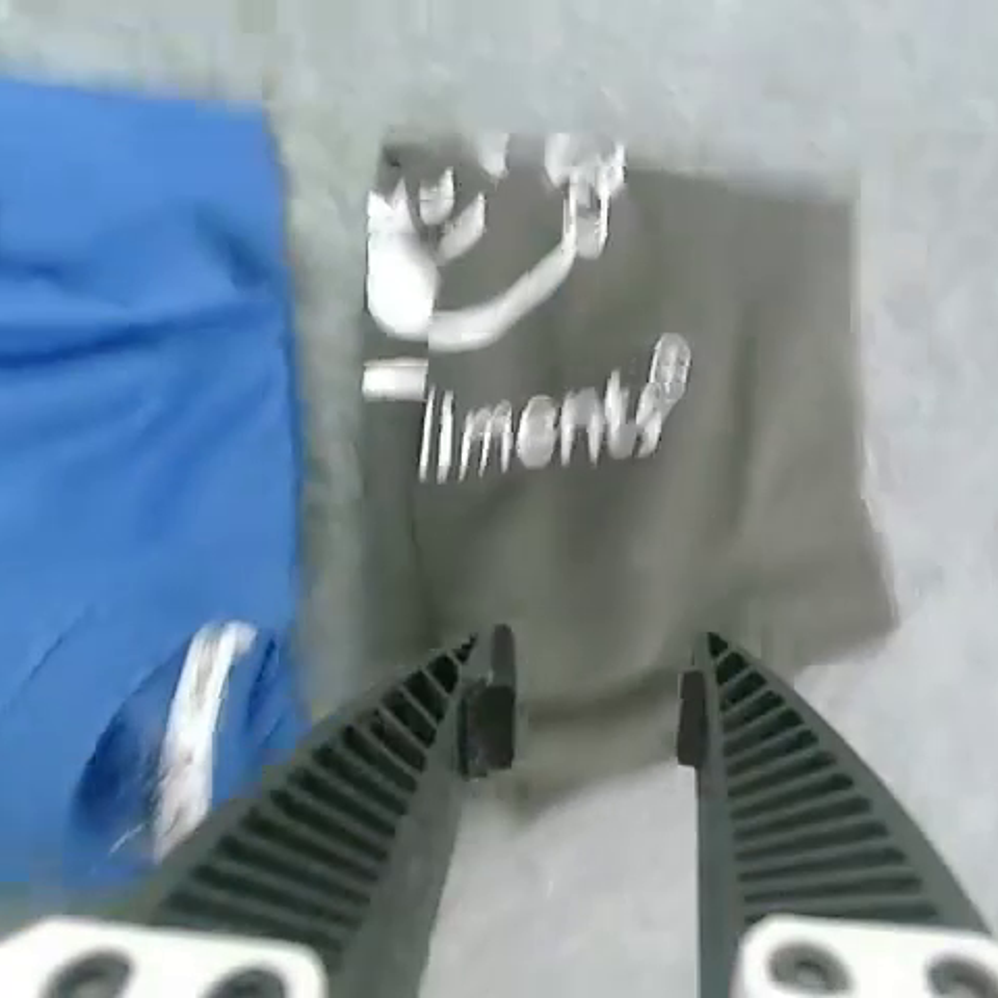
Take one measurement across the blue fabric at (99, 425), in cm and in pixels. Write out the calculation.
Physical size ≈ 19.2 cm
Opposite edges: (99, 94), (99, 884)
Size in pixels = 884 - 94 = 790 px
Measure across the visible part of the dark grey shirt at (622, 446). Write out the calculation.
Physical size ≈ 17.6 cm
Opposite edges: (609, 145), (637, 760)
Size in pixels = √((637 - 609)² + (760 - 145)²) = 616 px
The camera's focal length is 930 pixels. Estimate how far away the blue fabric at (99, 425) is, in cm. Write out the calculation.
Depth = focal length · physical size / size in pixels = 930 · 19.2 / 790 = 22.6 cm
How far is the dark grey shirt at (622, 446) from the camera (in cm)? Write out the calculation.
Depth = focal length · physical size / size in pixels = 930 · 17.6 / 616 = 26.6 cm
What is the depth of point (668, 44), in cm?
30.9
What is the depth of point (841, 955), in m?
0.073
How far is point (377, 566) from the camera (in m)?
0.247
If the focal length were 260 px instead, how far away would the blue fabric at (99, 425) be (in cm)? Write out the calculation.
Depth = focal length · physical size / size in pixels = 260 · 19.2 / 790 = 6.3 cm
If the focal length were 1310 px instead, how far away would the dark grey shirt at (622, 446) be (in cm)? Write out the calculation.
Depth = focal length · physical size / size in pixels = 1310 · 17.6 / 616 = 37.4 cm
